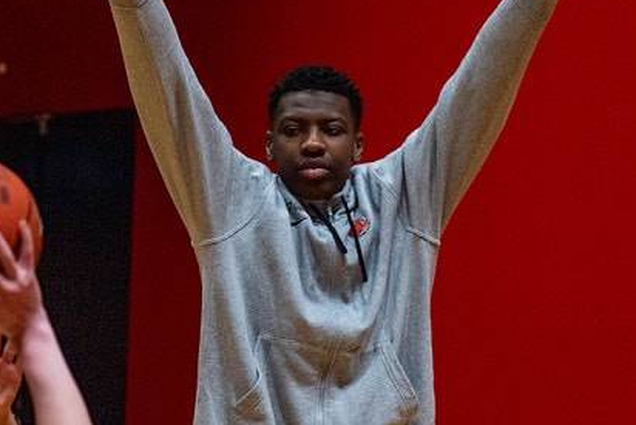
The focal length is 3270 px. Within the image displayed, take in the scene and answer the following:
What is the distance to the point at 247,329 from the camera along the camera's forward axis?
6.33 metres

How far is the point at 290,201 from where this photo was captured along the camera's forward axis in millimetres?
6629

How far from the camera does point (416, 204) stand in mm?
6686

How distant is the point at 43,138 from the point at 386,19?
15.6 ft

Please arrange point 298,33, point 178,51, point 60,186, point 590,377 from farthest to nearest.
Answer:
point 60,186 > point 298,33 > point 590,377 > point 178,51

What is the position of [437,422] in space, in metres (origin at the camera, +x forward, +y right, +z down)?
(12.37, 0.45, 0.79)

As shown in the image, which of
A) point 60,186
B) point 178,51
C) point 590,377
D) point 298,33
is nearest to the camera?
point 178,51

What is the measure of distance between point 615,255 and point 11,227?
6.73m

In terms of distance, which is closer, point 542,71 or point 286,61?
point 542,71

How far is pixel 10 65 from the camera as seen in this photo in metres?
17.7

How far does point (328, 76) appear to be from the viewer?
268 inches

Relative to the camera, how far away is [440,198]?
22.1 ft

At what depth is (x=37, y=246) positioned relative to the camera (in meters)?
4.75

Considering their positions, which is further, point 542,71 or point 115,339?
point 115,339

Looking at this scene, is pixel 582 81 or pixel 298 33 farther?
pixel 298 33

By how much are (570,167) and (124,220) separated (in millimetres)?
5370

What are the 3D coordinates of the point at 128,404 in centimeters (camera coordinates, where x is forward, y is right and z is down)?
(1603, -93, 94)

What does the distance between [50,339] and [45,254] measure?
13.1 m

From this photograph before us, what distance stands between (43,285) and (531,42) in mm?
11114

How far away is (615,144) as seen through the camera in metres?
11.3

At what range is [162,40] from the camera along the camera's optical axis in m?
6.21

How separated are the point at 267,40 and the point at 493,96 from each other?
8.03 metres

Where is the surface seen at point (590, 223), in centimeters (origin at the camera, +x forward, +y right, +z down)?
(1144, 95, 4)
